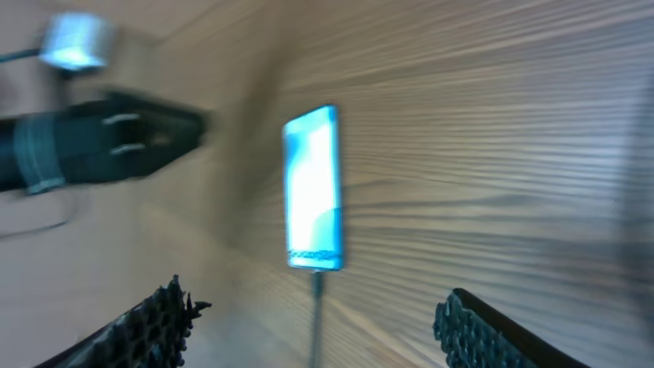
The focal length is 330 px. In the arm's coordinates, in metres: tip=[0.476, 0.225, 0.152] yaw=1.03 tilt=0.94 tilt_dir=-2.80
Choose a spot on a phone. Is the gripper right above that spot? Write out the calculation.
Phone: pixel (312, 175)
Where the gripper would land: (511, 259)
Error right in the picture ~ -0.176 m
Error up in the picture ~ 0.067 m
Picture right, in the arm's axes = (cos(yaw), sin(yaw)) = (cos(1.03), sin(1.03)) = (0.515, 0.857)
Picture up, in the arm's axes = (-sin(yaw), cos(yaw)) = (-0.857, 0.515)
Move = error right * picture right + error up * picture up = -0.176 * (0.515, 0.857) + 0.067 * (-0.857, 0.515) = (-0.148, -0.116) m
Target = tip + move = (0.476, 0.225) + (-0.148, -0.116) = (0.328, 0.109) m
Distance to move = sqrt((-0.148)**2 + (-0.116)**2) = 0.188 m
Lined up (within 0.02 m)? 0.188 >= 0.02, so no
